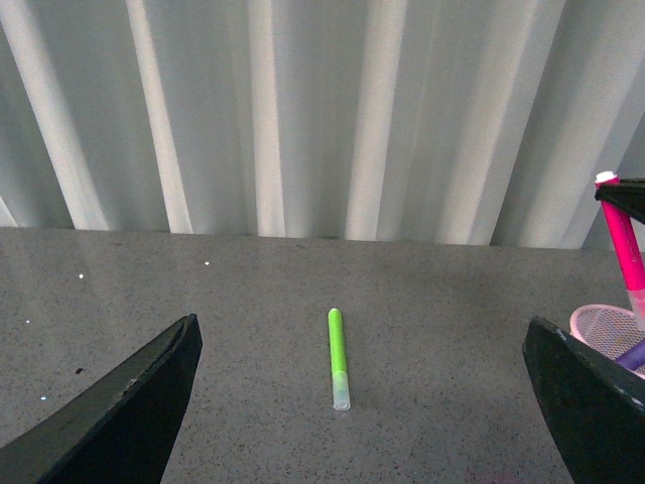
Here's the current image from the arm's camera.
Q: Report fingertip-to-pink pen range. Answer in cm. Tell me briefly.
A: Estimated at 28.5 centimetres.
